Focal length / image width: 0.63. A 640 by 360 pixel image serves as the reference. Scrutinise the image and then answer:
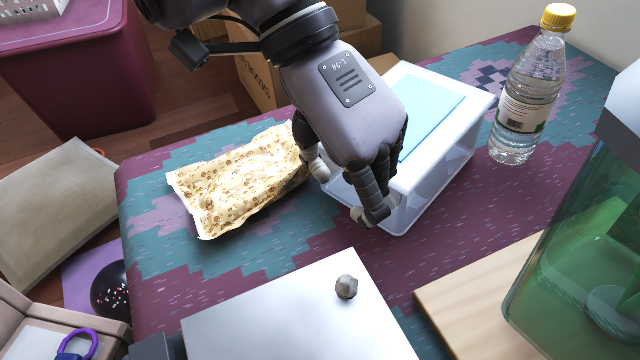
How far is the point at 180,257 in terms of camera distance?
1.723 feet

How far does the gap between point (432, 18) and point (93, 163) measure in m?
1.165

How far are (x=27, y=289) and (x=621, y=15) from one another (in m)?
1.462

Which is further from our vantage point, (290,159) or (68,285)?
(68,285)

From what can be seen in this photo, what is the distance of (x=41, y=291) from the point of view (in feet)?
3.809

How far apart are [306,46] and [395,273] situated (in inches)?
11.74

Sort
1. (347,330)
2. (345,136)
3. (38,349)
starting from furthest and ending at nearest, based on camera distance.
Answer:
(38,349) → (347,330) → (345,136)

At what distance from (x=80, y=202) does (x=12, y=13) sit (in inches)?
27.16

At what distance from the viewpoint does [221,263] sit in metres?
0.515

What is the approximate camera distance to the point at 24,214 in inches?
46.53

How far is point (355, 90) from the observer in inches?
12.29

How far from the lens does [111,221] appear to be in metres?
1.242

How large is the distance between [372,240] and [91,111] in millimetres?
1371

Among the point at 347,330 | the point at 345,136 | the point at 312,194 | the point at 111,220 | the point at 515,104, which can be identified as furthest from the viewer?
the point at 111,220

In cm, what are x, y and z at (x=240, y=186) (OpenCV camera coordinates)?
(-10.9, 0.9, 56.2)

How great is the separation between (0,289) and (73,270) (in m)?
0.375

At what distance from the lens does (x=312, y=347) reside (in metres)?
0.392

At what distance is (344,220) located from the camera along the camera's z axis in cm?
54.4

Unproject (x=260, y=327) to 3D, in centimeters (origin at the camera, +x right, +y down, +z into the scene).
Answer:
(-6.0, 14.8, 40.9)

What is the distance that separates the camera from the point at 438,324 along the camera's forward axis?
425 millimetres

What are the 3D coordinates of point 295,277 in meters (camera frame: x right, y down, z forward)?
(-0.027, 0.106, 0.443)

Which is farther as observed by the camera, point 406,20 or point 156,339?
point 406,20

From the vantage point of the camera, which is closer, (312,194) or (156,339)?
(156,339)
